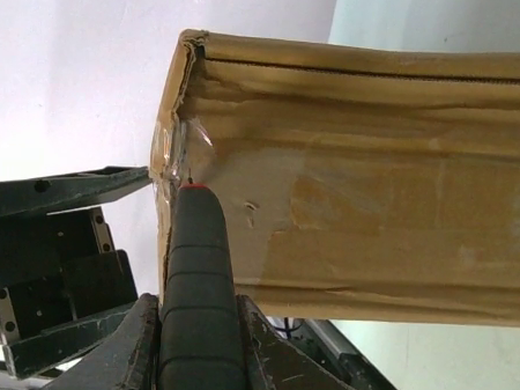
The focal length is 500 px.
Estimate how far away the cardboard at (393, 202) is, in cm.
22.2
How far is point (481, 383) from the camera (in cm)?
33.5
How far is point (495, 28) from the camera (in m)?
0.379
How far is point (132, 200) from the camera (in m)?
0.885
